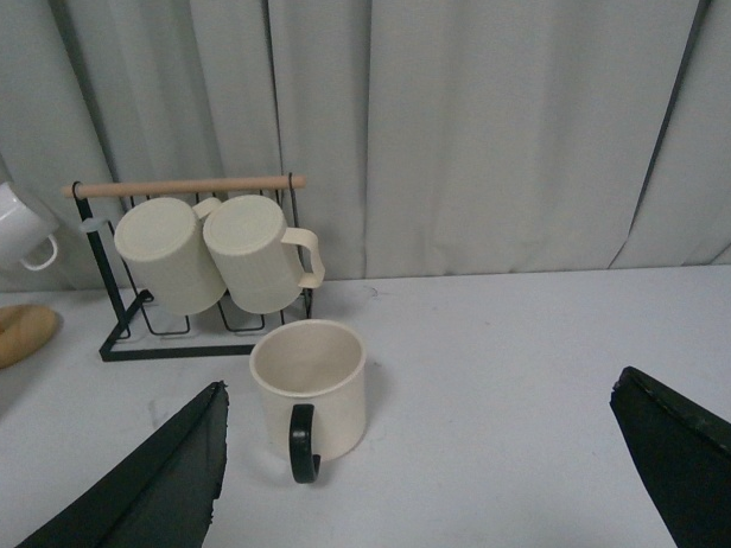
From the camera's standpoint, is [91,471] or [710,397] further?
[710,397]

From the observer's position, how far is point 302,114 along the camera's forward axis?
503mm

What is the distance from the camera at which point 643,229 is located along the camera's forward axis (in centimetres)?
60.6

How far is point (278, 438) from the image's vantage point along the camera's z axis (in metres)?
0.390

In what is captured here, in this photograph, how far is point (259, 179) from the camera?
0.481m

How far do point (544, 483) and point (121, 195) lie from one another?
476 millimetres

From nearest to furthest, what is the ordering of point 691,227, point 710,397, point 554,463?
point 554,463 → point 710,397 → point 691,227

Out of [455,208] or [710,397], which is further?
[455,208]

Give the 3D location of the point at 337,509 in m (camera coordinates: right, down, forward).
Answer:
(-0.022, 0.181, 0.360)

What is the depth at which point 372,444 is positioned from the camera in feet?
1.354

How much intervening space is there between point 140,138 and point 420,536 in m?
0.485

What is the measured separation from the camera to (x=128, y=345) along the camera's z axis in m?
0.534

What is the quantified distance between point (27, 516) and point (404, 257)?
463 millimetres

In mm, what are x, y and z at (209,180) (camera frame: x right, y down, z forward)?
(-160, -95, 482)

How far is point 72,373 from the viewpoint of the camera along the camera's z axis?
504 millimetres

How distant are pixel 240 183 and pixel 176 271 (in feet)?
0.368

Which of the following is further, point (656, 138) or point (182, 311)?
point (656, 138)

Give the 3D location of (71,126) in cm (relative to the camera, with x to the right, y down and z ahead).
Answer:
(-31.6, -15.9, 50.4)

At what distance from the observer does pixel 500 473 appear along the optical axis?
383 mm

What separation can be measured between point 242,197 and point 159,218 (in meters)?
0.078

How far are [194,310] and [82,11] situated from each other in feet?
1.017

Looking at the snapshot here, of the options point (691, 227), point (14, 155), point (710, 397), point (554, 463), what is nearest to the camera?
point (554, 463)

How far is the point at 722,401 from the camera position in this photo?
17.64 inches
